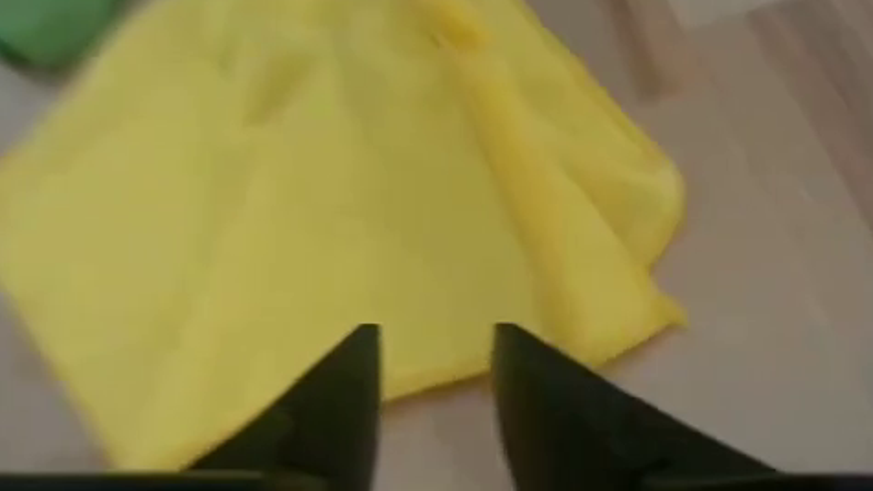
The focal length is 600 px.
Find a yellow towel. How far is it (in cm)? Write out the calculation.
Pixel: (192, 265)
Opposite edges: (66, 389), (572, 57)
Size in pixels = √((572 - 66)² + (389 - 57)²) = 605 px
Real size ≈ 24.1 cm
Distance from the camera = focal length × real size / size in pixels = 600 × 24.1 / 605 = 23.9 cm
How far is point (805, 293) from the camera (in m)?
0.170
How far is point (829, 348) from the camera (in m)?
0.162
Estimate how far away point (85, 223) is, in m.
0.280
